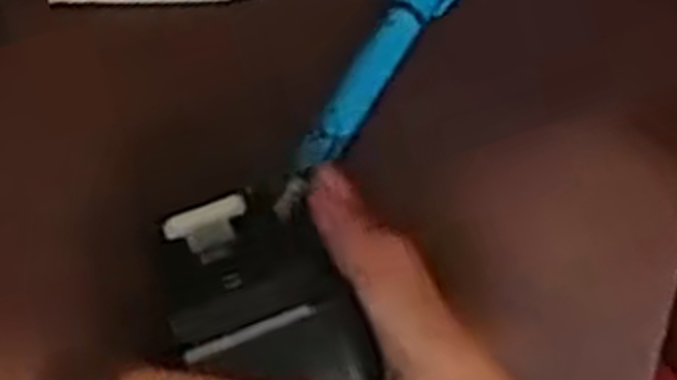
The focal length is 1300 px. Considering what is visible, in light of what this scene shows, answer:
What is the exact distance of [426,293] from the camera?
29.7 centimetres

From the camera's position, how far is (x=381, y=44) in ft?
1.177

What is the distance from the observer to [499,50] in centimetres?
49.5

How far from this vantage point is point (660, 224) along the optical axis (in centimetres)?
35.5

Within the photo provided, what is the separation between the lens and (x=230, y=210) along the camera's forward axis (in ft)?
1.042

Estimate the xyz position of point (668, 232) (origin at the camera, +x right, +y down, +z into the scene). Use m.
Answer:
(0.087, 0.011, 0.355)

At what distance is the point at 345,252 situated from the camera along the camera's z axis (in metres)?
0.309

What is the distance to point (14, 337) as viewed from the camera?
0.337 m

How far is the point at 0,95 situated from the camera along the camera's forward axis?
367mm

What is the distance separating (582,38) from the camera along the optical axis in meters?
0.499
